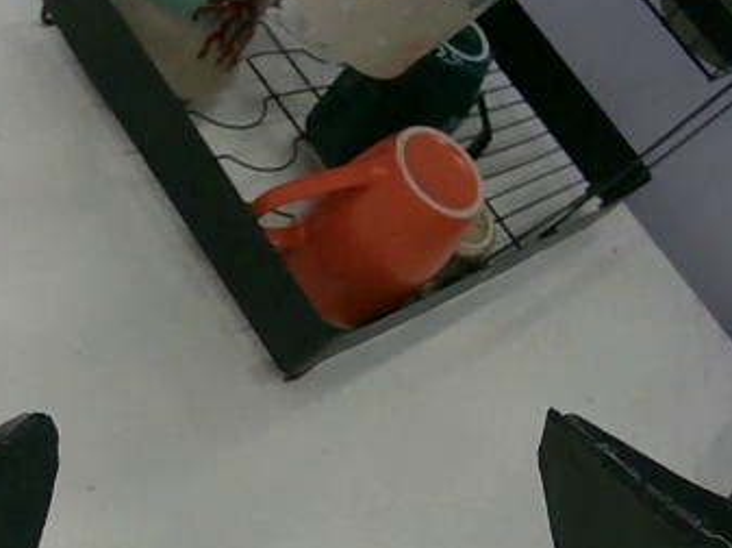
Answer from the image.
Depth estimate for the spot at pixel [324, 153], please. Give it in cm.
56.6 centimeters
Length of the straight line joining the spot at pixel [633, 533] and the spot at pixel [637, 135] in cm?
79.0 centimeters
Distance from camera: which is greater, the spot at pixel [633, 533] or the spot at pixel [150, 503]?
the spot at pixel [150, 503]
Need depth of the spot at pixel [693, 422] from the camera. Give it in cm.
68.1 centimeters
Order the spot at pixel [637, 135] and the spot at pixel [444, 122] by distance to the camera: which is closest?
the spot at pixel [444, 122]
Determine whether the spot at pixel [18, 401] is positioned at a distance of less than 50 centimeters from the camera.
yes
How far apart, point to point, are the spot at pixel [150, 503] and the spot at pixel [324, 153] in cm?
26.4 centimeters
